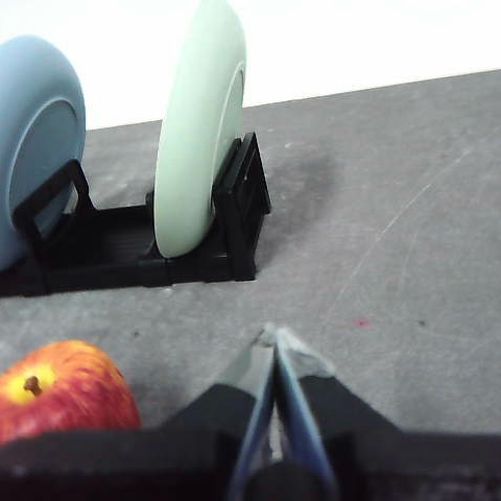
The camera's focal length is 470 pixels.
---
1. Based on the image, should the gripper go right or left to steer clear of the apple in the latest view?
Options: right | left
right
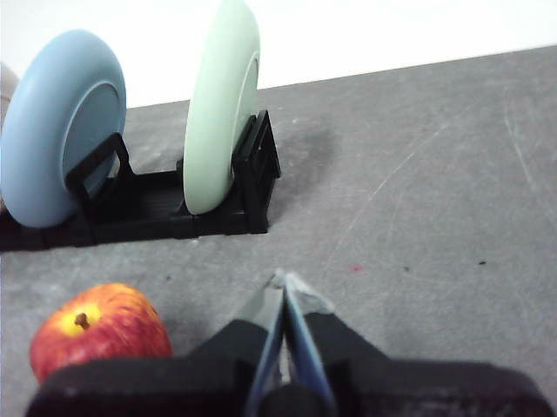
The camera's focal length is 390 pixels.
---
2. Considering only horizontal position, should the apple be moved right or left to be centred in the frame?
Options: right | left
right
